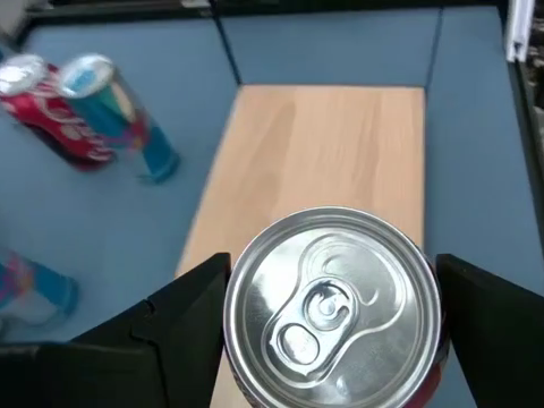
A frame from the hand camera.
Query: Sweeping your eyes across from the left edge, would the red cola can at pixel <20, 79> be seen before or after the midpoint?
Result: before
Query: Looking from the camera, on which side of the blue-topped can at pixel <94, 90> would you fail to find the silver can at pixel <338, 343>, right or left?
Result: left
Query: Going by the picture, should the blue-topped can at pixel <94, 90> be shifted left or right to make it more off-centre?
Result: left
Query: To bring the camera into contact with one of the silver can at pixel <338, 343> or the red cola can at pixel <20, 79>, which needs less travel?
Result: the silver can
Query: A horizontal scan of the image sees the red cola can at pixel <20, 79> before the silver can at pixel <338, 343>. At which edge, left or right, does the scan finish?
Result: right
Query: If y counts upward from the bottom of the image, does min(y of the red cola can at pixel <20, 79>, y of the silver can at pixel <338, 343>) equal the y of the red cola can at pixel <20, 79>?
Result: no
